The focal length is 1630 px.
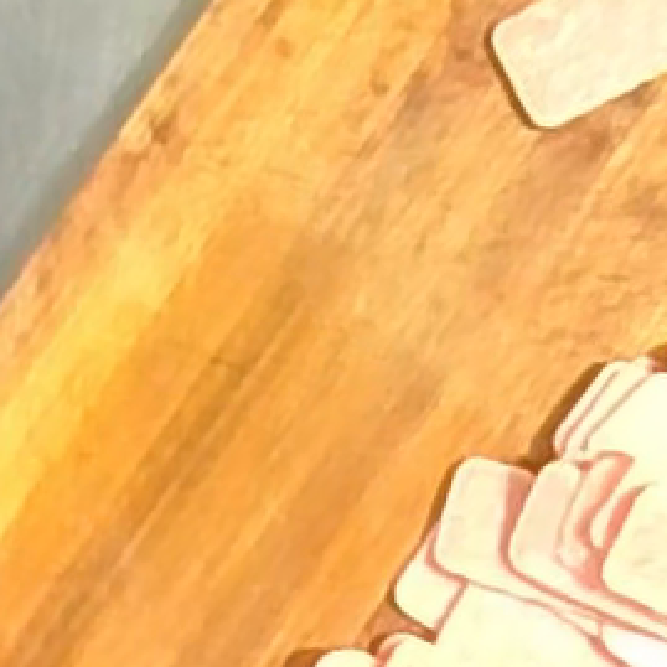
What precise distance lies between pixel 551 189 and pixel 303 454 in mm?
100

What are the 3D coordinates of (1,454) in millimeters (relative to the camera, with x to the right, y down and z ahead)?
(-90, 33, 457)

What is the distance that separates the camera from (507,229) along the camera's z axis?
445 millimetres

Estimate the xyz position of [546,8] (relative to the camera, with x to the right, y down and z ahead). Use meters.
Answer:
(0.058, -0.089, 0.444)

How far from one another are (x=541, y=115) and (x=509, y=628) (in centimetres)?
14.1

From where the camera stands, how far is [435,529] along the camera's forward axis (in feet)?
1.47

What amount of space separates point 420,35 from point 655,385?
4.54 inches

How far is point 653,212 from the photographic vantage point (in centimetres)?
44.5

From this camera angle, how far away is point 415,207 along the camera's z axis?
17.67 inches

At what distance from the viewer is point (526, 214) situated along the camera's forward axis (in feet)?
1.46

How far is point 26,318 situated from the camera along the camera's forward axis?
0.46 metres

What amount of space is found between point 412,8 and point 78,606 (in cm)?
18.8

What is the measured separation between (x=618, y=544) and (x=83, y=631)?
150 mm

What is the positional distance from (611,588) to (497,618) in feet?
0.12

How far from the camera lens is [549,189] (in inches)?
17.51

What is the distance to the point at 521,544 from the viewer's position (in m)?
0.44

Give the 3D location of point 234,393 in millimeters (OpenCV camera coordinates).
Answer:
(-27, 16, 453)

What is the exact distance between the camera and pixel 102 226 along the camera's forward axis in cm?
45.4
